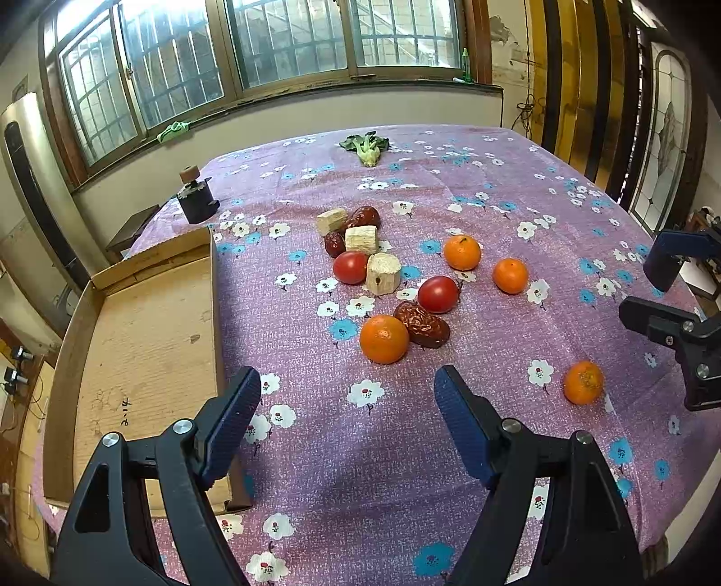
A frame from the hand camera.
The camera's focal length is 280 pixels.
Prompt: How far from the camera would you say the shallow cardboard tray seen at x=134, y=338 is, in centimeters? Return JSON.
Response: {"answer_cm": 23.0}

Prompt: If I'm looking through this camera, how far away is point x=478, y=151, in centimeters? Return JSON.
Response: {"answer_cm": 48.5}

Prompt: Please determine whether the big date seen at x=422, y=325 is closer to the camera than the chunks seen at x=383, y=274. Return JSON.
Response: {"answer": true}

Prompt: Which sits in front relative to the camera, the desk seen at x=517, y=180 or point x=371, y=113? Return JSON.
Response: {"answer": "desk seen at x=517, y=180"}

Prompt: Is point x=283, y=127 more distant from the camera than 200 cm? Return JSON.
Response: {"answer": false}

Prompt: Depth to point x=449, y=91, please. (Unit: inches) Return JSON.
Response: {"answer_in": 41.0}

